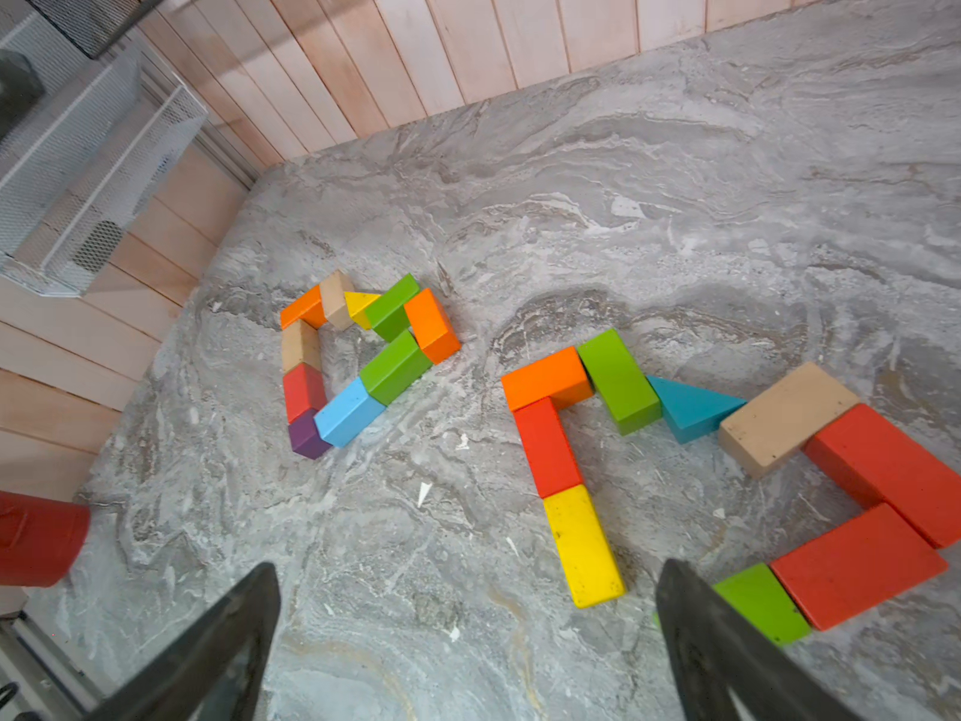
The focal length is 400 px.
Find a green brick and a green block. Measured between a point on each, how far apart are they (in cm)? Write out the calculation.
Green brick: pixel (400, 364), depth ≈ 36.3 cm
Green block: pixel (616, 374), depth ≈ 27.4 cm
Offset across the image ≈ 16.3 cm
Depth offset = 36.3 - 27.4 = 8.9 cm
Straight-line distance = sqrt(offset across the image^2 + depth offset^2) = sqrt(16.3^2 + 8.9^2) = 18.6 cm
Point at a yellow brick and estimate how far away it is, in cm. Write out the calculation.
Location: (584, 551)
Edges: (559, 555), (605, 538)
Span in pixels = sqrt((605 - 559)^2 + (555 - 538)^2) = 49 px
Physical span ≈ 2.9 cm
Distance = focal length * physical span / span in pixels = 400 * 2.9 / 49 = 23.7 cm
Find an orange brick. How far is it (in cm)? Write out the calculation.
Location: (556, 379)
Edges: (508, 402), (584, 370)
Span in pixels = sqrt((584 - 508)^2 + (402 - 370)^2) = 82 px
Physical span ≈ 5.9 cm
Distance = focal length * physical span / span in pixels = 400 * 5.9 / 82 = 28.8 cm
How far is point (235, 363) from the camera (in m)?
0.527
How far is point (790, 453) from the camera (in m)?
0.227
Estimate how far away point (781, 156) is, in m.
0.327
